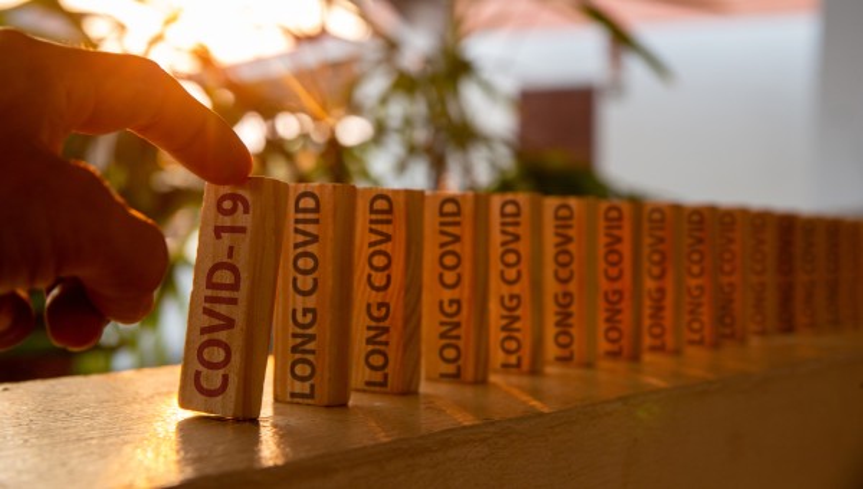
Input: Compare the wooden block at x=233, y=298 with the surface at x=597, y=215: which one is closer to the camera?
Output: the wooden block at x=233, y=298
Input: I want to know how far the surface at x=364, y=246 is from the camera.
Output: approximately 0.538 metres
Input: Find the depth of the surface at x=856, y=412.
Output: approximately 0.685 metres
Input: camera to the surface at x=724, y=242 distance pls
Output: approximately 0.691 metres
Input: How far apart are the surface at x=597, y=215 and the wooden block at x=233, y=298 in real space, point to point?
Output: approximately 0.203 metres
